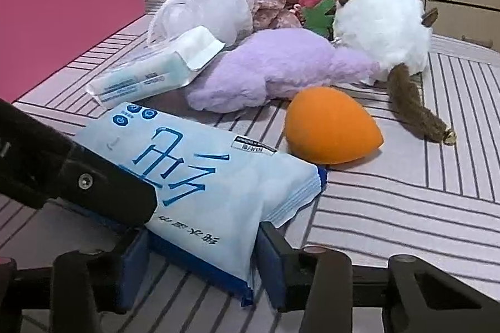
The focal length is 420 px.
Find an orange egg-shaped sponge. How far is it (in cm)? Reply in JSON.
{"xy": [327, 125], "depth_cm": 19.1}
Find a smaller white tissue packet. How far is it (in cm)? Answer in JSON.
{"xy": [163, 67], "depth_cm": 22.8}
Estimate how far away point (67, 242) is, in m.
0.17
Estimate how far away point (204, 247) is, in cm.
14.7
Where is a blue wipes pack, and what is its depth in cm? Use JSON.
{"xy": [219, 182], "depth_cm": 16.8}
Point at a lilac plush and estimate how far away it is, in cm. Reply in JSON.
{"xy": [277, 62], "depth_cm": 23.5}
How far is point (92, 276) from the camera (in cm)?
10.3
